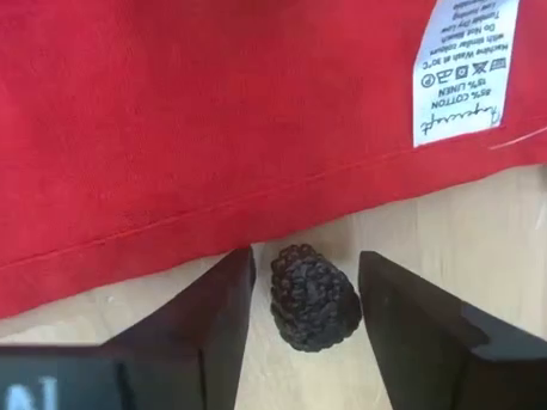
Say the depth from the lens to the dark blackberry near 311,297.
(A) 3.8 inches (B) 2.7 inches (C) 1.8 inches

(A) 3.8 inches

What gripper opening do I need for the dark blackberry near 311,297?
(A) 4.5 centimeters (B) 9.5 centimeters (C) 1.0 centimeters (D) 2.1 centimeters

(D) 2.1 centimeters

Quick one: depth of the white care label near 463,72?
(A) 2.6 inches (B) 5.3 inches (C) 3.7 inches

(C) 3.7 inches

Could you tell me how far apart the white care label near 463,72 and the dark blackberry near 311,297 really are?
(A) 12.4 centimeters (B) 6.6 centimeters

(B) 6.6 centimeters

